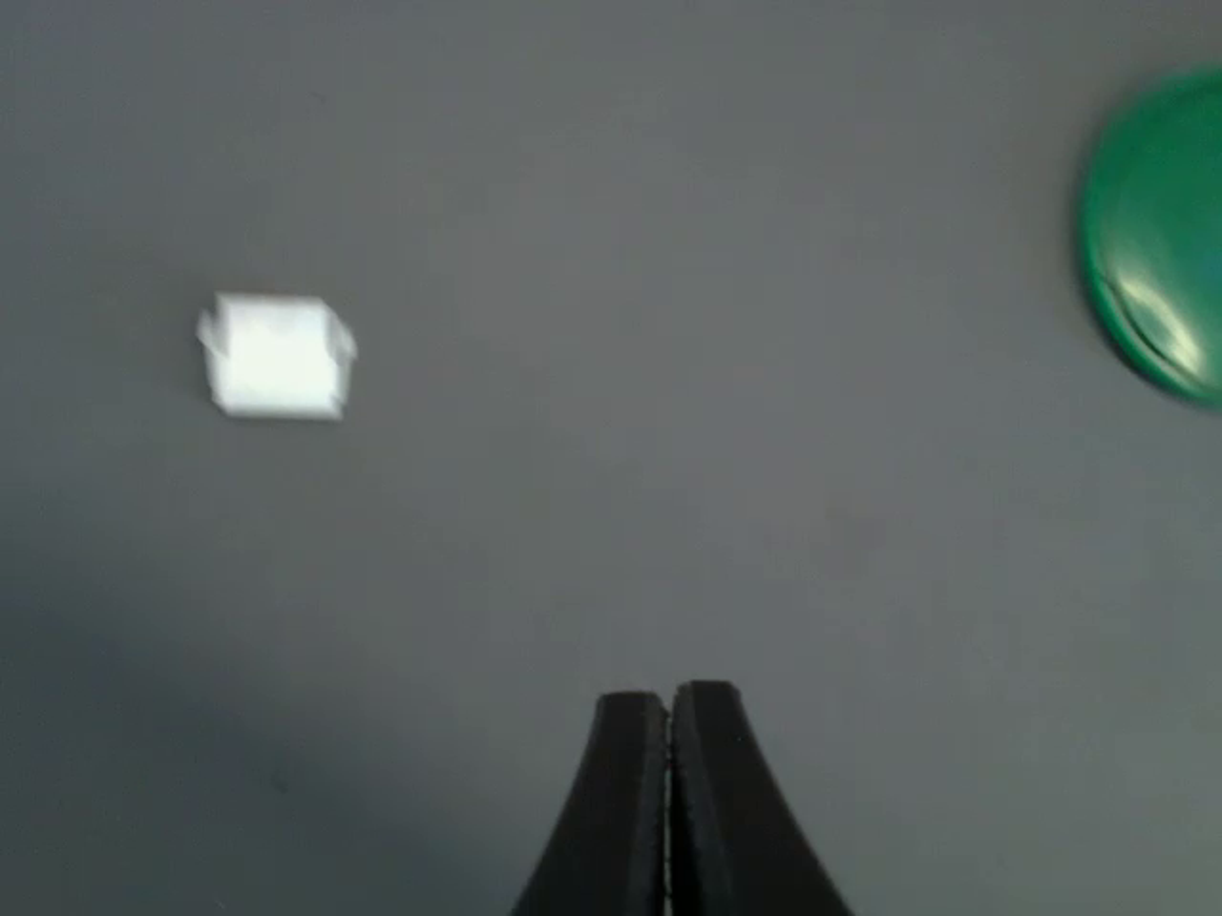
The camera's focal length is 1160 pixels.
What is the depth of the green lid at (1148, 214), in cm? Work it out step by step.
Physical span: about 7.8 cm
Endpoints: (1148, 88), (1148, 380)
Apparent span = 380 - 88 = 292 px
Depth = focal length * physical span / apparent span = 1160 * 7.8 / 292 = 31.0 cm
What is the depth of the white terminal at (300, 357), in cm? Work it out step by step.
Physical span: about 3.2 cm
Endpoints: (205, 353), (354, 360)
Apparent span = sqrt((354 - 205)^2 + (360 - 353)^2) = 149 px
Depth = focal length * physical span / apparent span = 1160 * 3.2 / 149 = 24.9 cm
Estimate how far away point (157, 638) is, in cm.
26.1
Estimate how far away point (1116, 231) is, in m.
0.306
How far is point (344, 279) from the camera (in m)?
0.271
